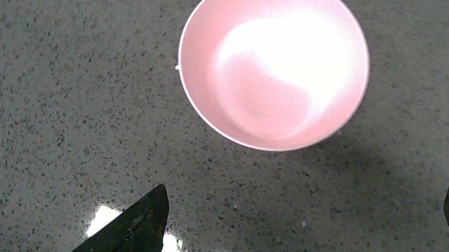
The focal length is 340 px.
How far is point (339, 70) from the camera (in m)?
0.24
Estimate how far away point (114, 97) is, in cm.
24.1
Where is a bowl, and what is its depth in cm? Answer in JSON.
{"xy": [274, 64], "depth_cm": 25.7}
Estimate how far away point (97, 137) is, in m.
0.23
